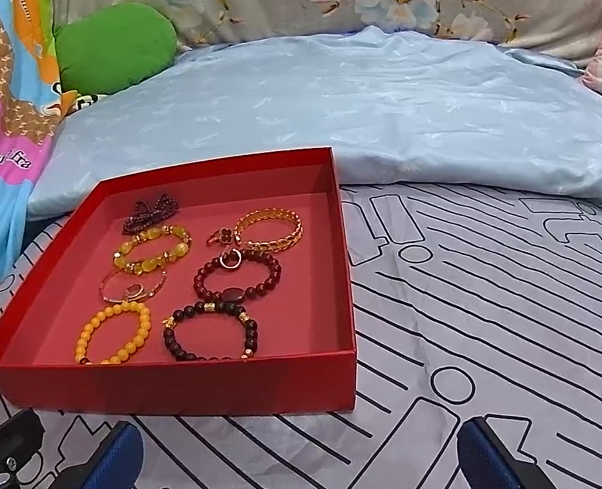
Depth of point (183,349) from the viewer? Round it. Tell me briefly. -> Somewhere near 23 centimetres.
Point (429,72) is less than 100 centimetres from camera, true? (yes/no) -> yes
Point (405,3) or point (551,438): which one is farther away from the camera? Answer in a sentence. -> That's point (405,3).
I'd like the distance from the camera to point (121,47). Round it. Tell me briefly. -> Somewhere near 84 centimetres.
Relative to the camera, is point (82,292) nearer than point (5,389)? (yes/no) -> no
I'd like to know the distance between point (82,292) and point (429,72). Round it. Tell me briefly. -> Around 69 centimetres, point to point.
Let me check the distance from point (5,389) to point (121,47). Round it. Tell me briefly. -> Approximately 93 centimetres.
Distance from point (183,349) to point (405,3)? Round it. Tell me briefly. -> Roughly 107 centimetres in a straight line.
